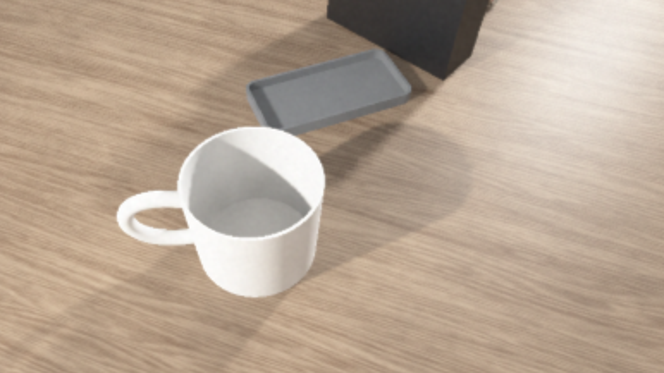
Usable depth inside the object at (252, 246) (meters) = 0.068 meters
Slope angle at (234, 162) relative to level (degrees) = 88°
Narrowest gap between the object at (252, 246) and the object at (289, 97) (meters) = 0.058 meters
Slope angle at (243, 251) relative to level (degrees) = 88°
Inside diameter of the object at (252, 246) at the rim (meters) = 0.082 meters
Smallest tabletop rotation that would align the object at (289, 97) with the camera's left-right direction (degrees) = 24°
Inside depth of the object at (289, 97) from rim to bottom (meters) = 0.008 meters
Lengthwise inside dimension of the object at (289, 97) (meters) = 0.123 meters
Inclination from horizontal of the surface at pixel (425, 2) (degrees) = 90°
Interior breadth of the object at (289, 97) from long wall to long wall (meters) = 0.057 meters
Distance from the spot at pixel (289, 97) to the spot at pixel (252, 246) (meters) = 0.198 meters
